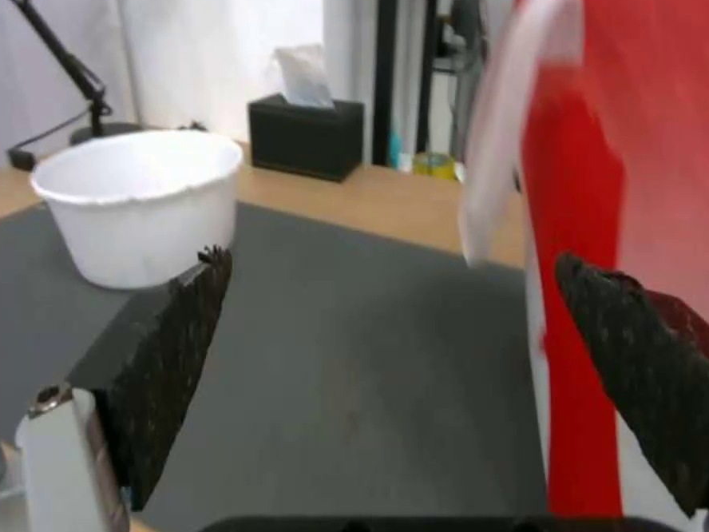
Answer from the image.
measured depth of the spot at (273, 283): 18.9 inches
nearest pick (the bowl near (140, 203), the spot at (596, 188)): the spot at (596, 188)
camera-nearest of the spot at (621, 192) and the spot at (104, 426): the spot at (104, 426)
far object the spot at (489, 376) vs the spot at (107, 395): the spot at (489, 376)
Euclidean the bowl near (140, 203)–the spot at (489, 376): 14.8 inches
the spot at (405, 386) distance from viewpoint: 14.3 inches
